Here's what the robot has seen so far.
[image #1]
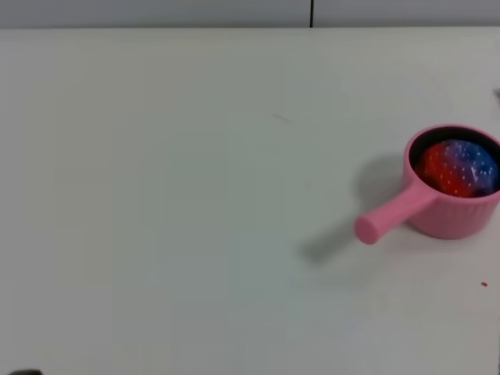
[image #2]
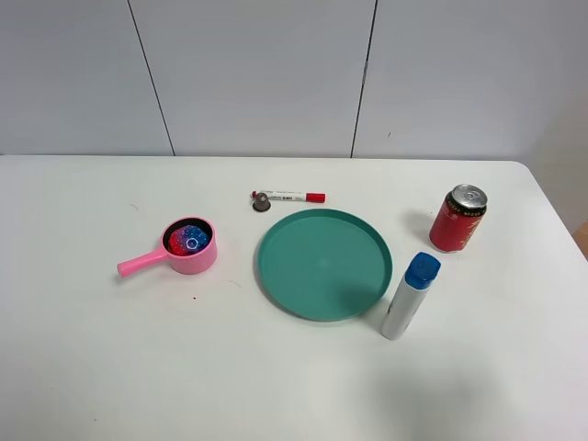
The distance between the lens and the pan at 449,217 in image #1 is 440 mm.
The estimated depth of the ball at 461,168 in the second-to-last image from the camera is 443 mm.
